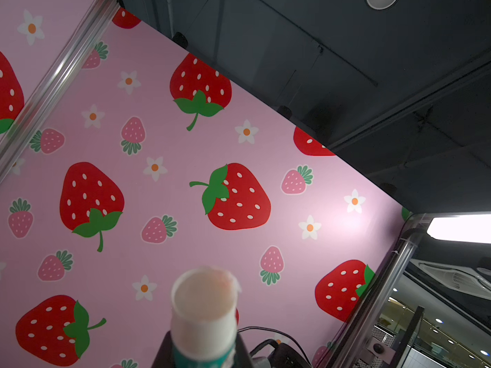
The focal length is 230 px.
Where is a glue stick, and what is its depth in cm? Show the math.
Position in the image: (204, 291)
Edge pixels: (171, 337), (235, 338)
Size in the image = √((235 - 171)² + (338 - 337)²) = 64 px
Real size ≈ 1.9 cm
Distance from the camera = focal length × real size / size in the image = 230 × 1.9 / 64 = 6.8 cm
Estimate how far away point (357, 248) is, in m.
0.640
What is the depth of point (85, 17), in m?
0.599
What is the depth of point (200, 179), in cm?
62.2
